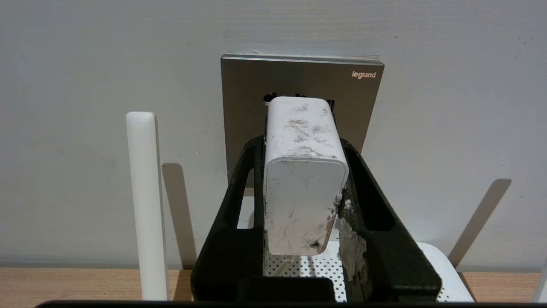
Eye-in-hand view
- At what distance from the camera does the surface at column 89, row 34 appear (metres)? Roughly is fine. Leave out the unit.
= 0.15
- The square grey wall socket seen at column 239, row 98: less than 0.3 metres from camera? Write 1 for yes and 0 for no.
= 1
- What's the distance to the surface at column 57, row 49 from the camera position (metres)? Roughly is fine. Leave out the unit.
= 0.15
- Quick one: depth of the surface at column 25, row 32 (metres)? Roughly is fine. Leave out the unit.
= 0.15
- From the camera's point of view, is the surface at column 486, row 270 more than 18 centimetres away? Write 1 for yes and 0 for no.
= 1
